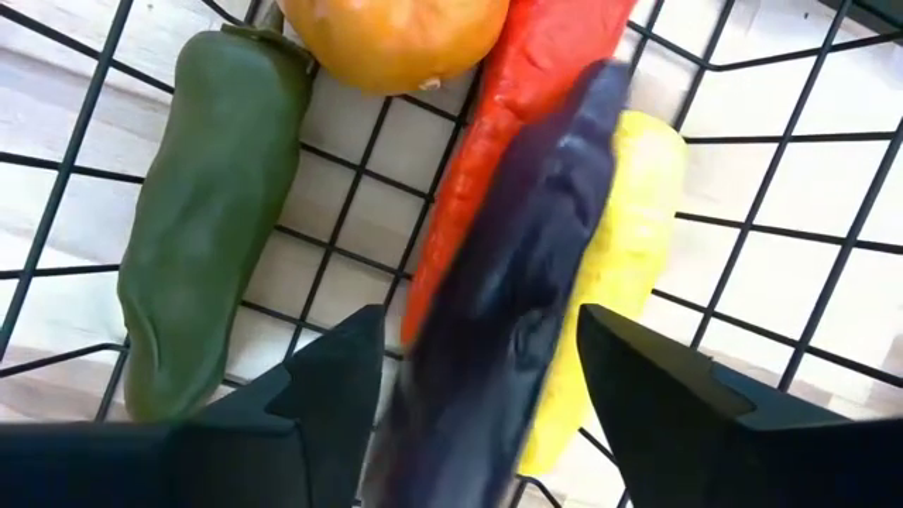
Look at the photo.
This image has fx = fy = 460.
is the purple eggplant seen at (522, 282) farther than 3 centimetres from the gripper fingertips, measured straight-line? Reply YES or NO.
=> NO.
answer left or right: which way must the green pepper seen at (212, 212) move to be horizontally centred in the image?
=> Right.
Would 1 centimetre of travel straight ahead put the fingertips further forward than the green pepper seen at (212, 212)? Reply YES or NO.
=> NO.
With this view, which vertical direction should the gripper go to avoid bumping into the green pepper seen at (212, 212)?
=> Down.
